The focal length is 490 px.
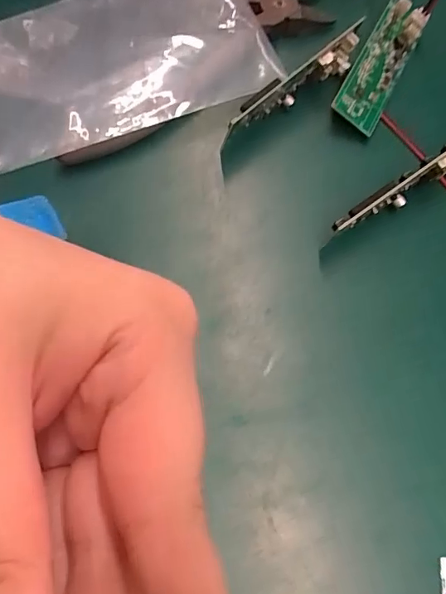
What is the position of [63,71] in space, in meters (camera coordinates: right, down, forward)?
(-0.068, -0.096, 0.207)

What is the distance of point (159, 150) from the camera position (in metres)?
0.212

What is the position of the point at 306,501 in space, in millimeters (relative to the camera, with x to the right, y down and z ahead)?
(29, 71, 167)

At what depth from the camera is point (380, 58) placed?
0.228 meters

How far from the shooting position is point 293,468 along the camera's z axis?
0.561ft

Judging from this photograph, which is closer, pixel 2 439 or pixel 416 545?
pixel 2 439

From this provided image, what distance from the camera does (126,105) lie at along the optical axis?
7.88 inches

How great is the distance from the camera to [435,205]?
21.5cm

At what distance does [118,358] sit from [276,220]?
0.130 metres

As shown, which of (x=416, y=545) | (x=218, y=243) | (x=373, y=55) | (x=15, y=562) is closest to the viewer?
(x=15, y=562)

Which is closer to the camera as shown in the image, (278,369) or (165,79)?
(278,369)

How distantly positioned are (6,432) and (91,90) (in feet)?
0.530

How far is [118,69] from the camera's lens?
0.203 meters

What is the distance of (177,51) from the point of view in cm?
21.0

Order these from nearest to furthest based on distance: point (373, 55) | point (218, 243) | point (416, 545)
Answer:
point (416, 545)
point (218, 243)
point (373, 55)

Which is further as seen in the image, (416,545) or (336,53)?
(336,53)

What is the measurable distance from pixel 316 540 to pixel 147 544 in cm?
10.4

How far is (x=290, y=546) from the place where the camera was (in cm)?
16.1

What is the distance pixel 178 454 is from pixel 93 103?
16.2 centimetres

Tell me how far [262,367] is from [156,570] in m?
0.109

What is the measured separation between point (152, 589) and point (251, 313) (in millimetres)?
120

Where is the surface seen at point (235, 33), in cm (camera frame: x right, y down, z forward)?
(0.6, -11.7, 22.0)

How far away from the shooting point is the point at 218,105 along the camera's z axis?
0.697 ft
